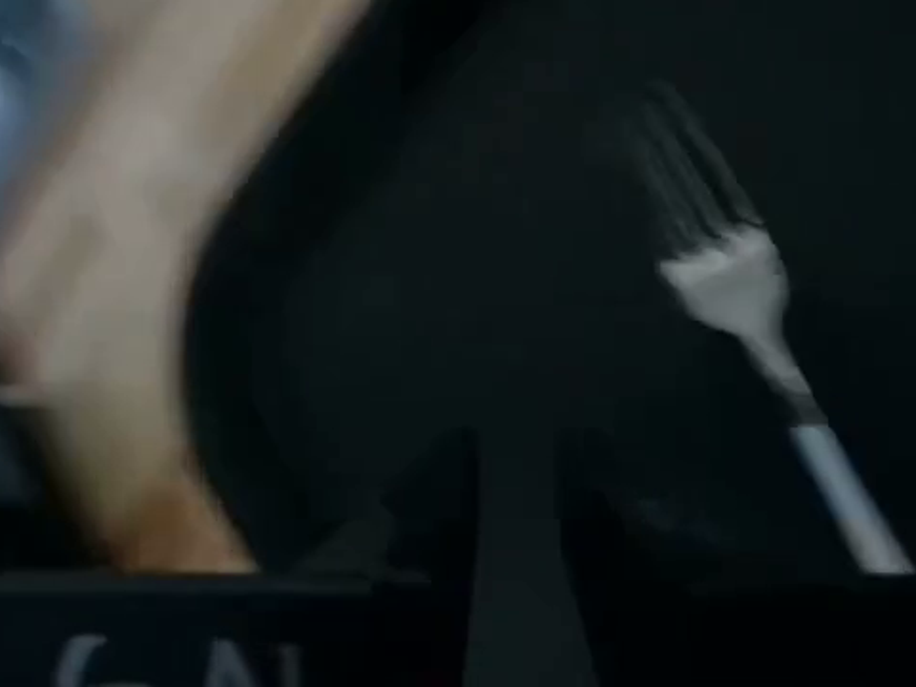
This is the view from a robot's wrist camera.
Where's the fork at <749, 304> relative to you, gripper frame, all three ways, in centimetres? right: 5.6 / up: 1.6 / forward: 4.3
